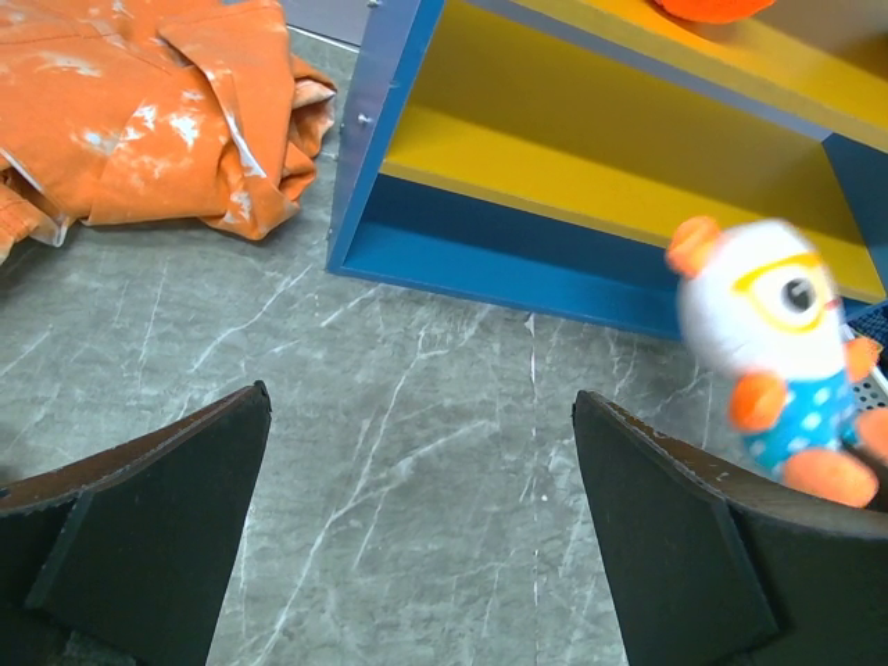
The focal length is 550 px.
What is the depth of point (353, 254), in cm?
46.2
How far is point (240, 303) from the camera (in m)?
0.42
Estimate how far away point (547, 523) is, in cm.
43.6
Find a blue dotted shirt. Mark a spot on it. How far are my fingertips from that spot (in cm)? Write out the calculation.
Where the fingertips would meet: at (420, 401), depth: about 14.9 cm
Blue dotted shirt: at (819, 415), depth: about 31.8 cm
Forward = object depth - fingertip depth = 31.8 - 14.9 = 16.9 cm
Right of the fingertips: about 22.9 cm
Down from the fingertips: about 2.9 cm
Distance = sqrt(forward^2 + right^2 + down^2) = sqrt(16.9^2 + 22.9^2 + 2.9^2) = 28.6 cm
